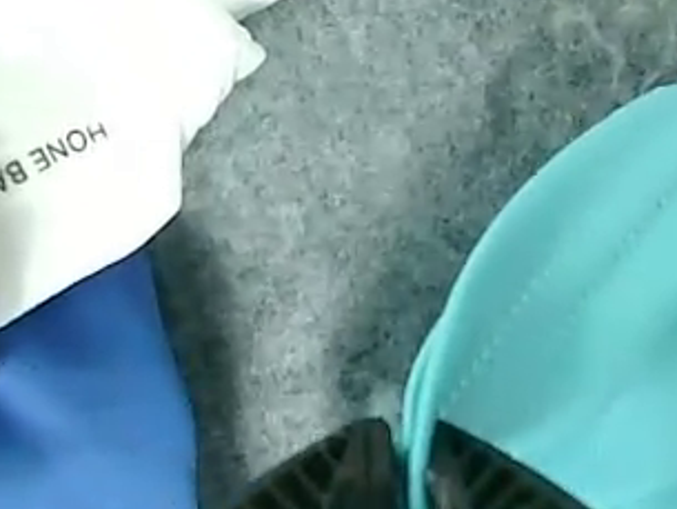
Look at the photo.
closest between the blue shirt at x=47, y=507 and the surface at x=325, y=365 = blue shirt at x=47, y=507
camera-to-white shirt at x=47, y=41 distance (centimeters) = 16
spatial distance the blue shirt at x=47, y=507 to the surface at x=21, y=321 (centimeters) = 3
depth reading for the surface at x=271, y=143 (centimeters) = 20
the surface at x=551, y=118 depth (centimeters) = 19
